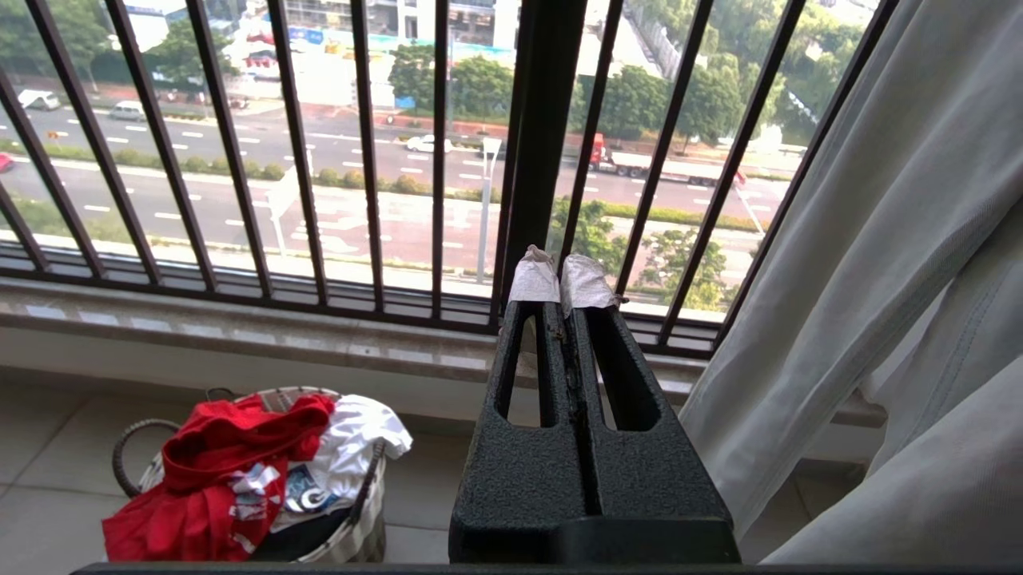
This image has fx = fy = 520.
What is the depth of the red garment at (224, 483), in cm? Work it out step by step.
Physical span ≈ 20.3 cm
Opposite edges: (170, 440), (272, 521)
Apparent span = √((272 − 170)² + (521 − 440)²) = 130 px
Distance from the camera = focal length × physical span / apparent span = 520 × 20.3 / 130 = 81.2 cm
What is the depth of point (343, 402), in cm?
94.9
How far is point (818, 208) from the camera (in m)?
0.54
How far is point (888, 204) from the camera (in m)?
0.44
